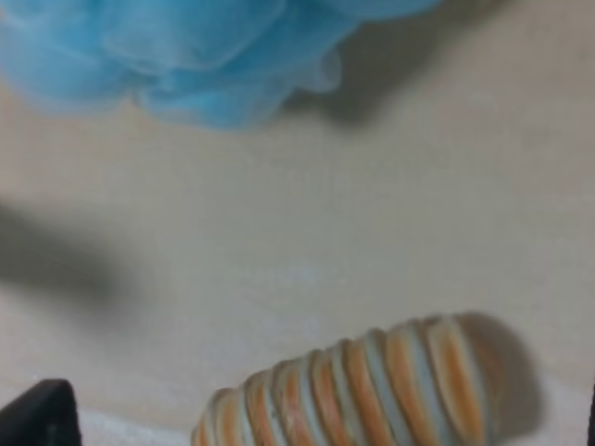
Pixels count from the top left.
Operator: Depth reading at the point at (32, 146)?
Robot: Maybe 0.365 meters.
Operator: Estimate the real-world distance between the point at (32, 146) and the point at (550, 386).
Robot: That's roughly 0.287 meters.
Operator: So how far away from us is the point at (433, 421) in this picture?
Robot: 0.274 meters, roughly.
